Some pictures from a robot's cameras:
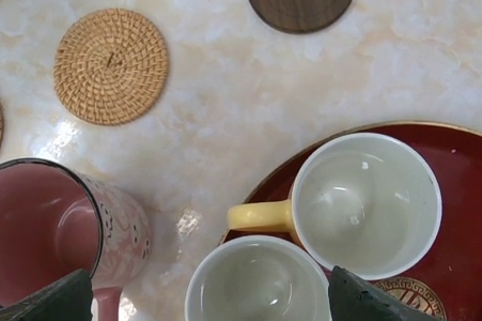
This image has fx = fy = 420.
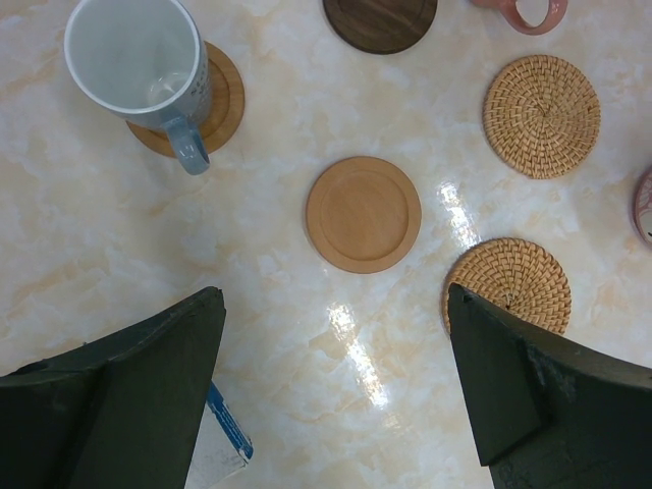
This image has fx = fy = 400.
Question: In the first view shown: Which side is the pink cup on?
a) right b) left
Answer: b) left

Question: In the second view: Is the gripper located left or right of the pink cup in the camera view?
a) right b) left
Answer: b) left

